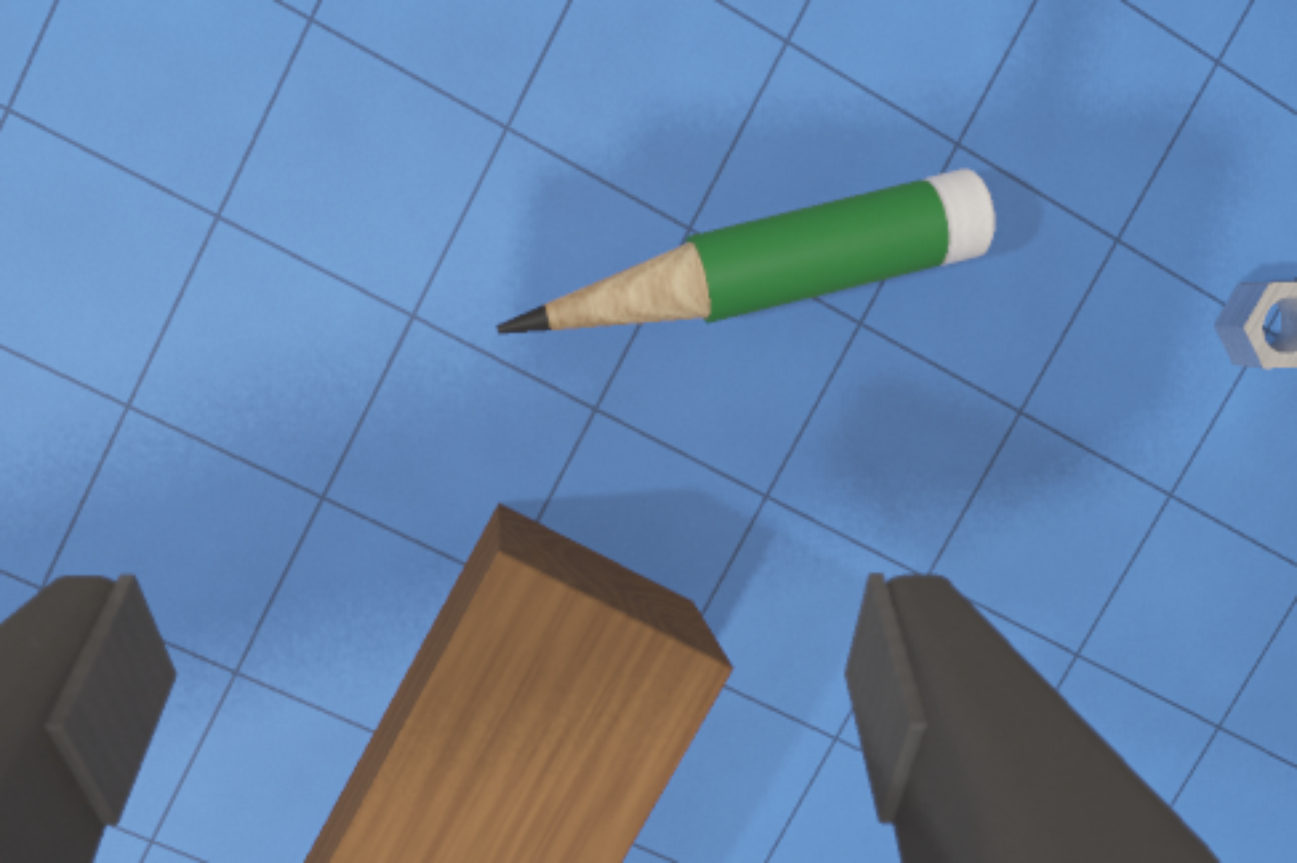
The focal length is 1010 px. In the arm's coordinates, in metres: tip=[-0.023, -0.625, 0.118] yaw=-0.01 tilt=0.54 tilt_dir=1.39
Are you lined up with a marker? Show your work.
Marker: at (786, 257)
Going straight down, the gripper lands at: (502, 450)
Gap right in the image: about 0.058 m
Gap up in the image: about 0.043 m
Image right, in the arm's axes = (cos(yaw), sin(yaw)) = (cos(-0.01), sin(-0.01)) = (1.000, -0.010)
Image up, in the arm's axes = (-sin(yaw), cos(yaw)) = (0.010, 1.000)
Move = gap right * image right + gap up * image up = 0.058 * (1.000, -0.010) + 0.043 * (0.010, 1.000) = (0.058, 0.042) m
Target = tip + move = (-0.023, -0.625) + (0.058, 0.042) = (0.035, -0.583) m
Length of the move = sqrt(0.058^2 + 0.042^2) = 0.072 m
Lined up (within 0.02 m)? 0.072 >= 0.02, so no
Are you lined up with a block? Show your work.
Block: at (478, 821)
Going straight down, the gripper lands at: (502, 450)
Gap right in the image: about -0.006 m
Gap up in the image: about -0.064 m
Image right, in the arm's axes = (cos(yaw), sin(yaw)) = (cos(-0.01), sin(-0.01)) = (1.000, -0.010)
Image up, in the arm's axes = (-sin(yaw), cos(yaw)) = (0.010, 1.000)
Move = gap right * image right + gap up * image up = -0.006 * (1.000, -0.010) + (-0.064) * (0.010, 1.000) = (-0.007, -0.064) m
Target = tip + move = (-0.023, -0.625) + (-0.007, -0.064) = (-0.030, -0.689) m
Length of the move = sqrt((-0.007)^2 + (-0.064)^2) = 0.064 m
Lined up (within 0.02 m)? 0.064 >= 0.02, so no
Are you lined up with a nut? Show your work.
Nut: at (1293, 331)
Going straight down, the gripper lands at: (502, 450)
Gap right in the image: about 0.184 m
Gap up in the image: about 0.026 m
Image right, in the arm's axes = (cos(yaw), sin(yaw)) = (cos(-0.01), sin(-0.01)) = (1.000, -0.010)
Image up, in the arm's axes = (-sin(yaw), cos(yaw)) = (0.010, 1.000)
Move = gap right * image right + gap up * image up = 0.184 * (1.000, -0.010) + 0.026 * (0.010, 1.000) = (0.184, 0.024) m
Target = tip + move = (-0.023, -0.625) + (0.184, 0.024) = (0.161, -0.601) m
Length of the move = sqrt(0.184^2 + 0.024^2) = 0.186 m
Lined up (within 0.02 m)? 0.186 >= 0.02, so no
